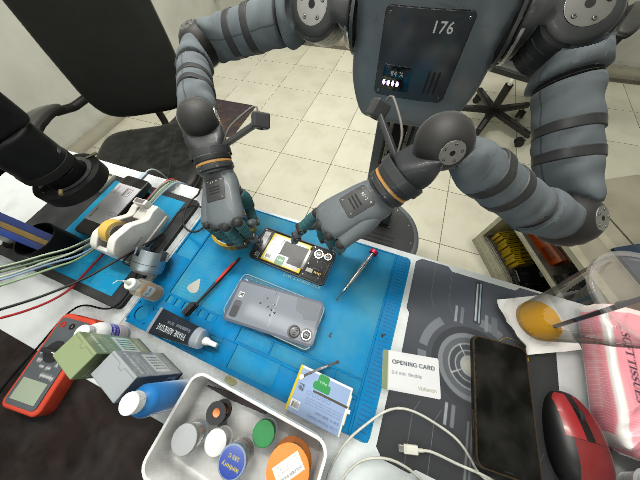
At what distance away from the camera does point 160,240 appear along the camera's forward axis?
0.483 m

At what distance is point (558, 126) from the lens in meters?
0.316

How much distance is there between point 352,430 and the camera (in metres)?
0.323

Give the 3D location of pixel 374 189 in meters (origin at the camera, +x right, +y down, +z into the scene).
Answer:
(0.069, -0.064, 0.289)

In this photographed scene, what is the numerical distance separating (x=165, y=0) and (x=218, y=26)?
2618 mm

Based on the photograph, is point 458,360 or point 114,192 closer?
point 458,360

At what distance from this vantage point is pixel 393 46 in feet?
1.205

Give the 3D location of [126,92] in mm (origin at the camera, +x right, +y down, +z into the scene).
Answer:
(-858, -654, 1015)

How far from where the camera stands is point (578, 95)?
303 mm

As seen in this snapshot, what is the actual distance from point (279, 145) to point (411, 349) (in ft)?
5.508

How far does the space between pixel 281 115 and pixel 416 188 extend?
1.933 metres

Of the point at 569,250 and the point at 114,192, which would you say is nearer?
the point at 114,192

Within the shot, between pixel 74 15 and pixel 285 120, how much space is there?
1211mm

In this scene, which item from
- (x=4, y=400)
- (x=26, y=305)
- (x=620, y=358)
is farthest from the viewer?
(x=26, y=305)

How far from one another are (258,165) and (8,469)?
156.5cm

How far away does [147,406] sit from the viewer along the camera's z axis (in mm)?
274

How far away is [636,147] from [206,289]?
266.1cm

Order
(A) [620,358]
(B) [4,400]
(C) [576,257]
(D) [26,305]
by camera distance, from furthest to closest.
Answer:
(C) [576,257] > (D) [26,305] > (B) [4,400] > (A) [620,358]

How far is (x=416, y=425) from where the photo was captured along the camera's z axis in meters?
0.324

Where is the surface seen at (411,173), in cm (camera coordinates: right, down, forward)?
(10.4, -7.5, 26.0)

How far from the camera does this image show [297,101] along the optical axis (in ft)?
6.466

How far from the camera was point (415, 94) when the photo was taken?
1.356 ft
